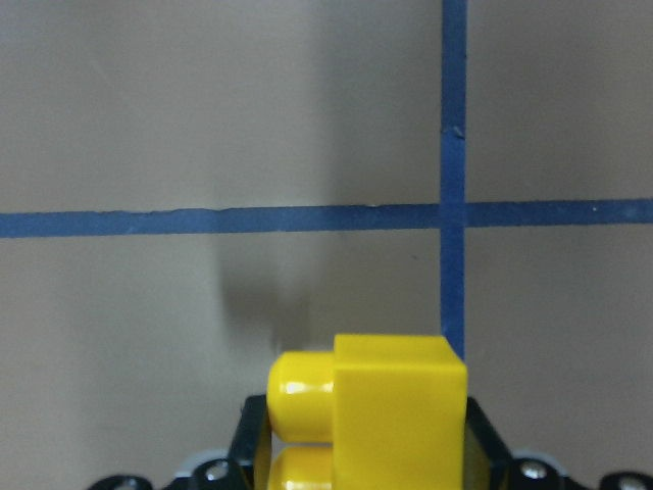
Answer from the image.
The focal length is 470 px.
Query: please estimate depth for point column 440, row 282
I need it in inches. Digits only.
Result: 7.8
Query: How far away from the viewer does point column 555, row 179 sit? I need it in inches. Digits only.
Result: 7.6
Query: Between point column 555, row 179 and point column 253, row 476, how far is it? I need it in inches. Digits only.
Result: 6.3
Query: is point column 182, row 117 behind point column 253, row 476 depth-wise
Result: yes
Query: Distance between point column 294, row 238 and point column 182, row 117 please
I need it in inches. Digits only.
Result: 2.6
Query: What is the distance between point column 440, row 282 and point column 113, row 397, measured point to point? I need it in inches. Digits only.
Result: 5.8
Query: From this vantage point, how far off is point column 294, row 238? I need it in inches. Digits only.
Result: 7.7
Query: More than 19 inches between the camera and point column 113, row 397?
Result: no
